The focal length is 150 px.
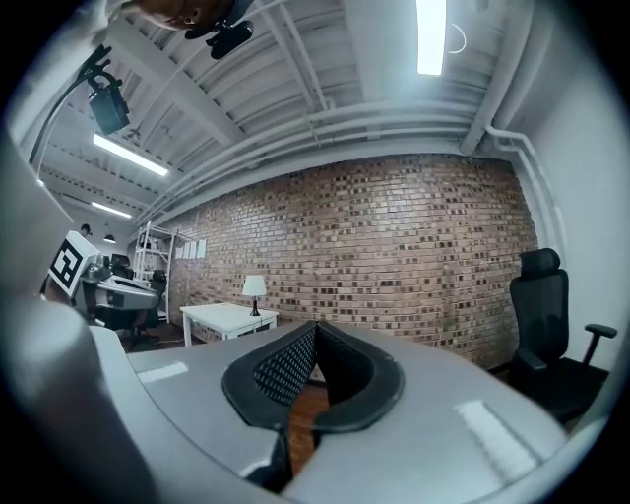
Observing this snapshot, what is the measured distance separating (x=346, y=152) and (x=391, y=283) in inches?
58.58

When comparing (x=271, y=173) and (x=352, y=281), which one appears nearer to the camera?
(x=352, y=281)

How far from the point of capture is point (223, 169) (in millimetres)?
1805

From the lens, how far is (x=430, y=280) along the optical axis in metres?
1.054

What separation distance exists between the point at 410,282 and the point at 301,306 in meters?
1.005

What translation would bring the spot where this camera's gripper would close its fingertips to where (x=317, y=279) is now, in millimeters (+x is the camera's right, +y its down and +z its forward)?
(13, 229, 1255)

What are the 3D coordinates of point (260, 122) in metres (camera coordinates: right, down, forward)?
(-0.729, -1.633, 1.499)

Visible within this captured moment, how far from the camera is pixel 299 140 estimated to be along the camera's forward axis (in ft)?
4.866

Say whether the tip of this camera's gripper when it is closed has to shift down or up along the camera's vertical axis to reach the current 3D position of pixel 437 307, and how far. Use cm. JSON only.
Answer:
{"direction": "down", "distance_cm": 44.0}

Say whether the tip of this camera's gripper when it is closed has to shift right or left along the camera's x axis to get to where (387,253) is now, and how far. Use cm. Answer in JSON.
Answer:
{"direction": "right", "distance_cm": 61.8}

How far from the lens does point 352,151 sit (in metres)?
1.497

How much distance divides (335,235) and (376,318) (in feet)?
2.707

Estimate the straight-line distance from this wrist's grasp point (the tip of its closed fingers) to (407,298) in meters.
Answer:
1.296

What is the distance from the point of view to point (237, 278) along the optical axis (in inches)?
65.28

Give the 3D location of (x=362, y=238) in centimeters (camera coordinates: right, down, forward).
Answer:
(41.4, -9.2, 130.0)

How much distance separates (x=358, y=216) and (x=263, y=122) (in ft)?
5.624

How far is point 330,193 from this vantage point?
1.483 m

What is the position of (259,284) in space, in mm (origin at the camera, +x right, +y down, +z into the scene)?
(-505, 318, 1234)

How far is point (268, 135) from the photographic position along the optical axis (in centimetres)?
129.4

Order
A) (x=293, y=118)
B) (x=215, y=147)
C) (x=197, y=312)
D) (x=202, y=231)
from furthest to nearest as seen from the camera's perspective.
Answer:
(x=202, y=231) → (x=215, y=147) → (x=293, y=118) → (x=197, y=312)

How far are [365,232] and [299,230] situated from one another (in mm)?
655

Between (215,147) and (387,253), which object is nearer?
(387,253)

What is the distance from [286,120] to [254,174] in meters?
0.849

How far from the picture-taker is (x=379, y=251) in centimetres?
123.6

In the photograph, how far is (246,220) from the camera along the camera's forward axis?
1.780 metres

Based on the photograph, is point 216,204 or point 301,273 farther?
point 216,204

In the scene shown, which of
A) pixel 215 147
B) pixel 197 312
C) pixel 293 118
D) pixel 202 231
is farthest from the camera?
pixel 202 231
